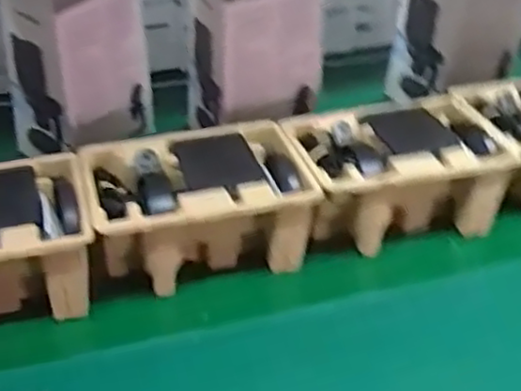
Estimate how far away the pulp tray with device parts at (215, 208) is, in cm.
71.9
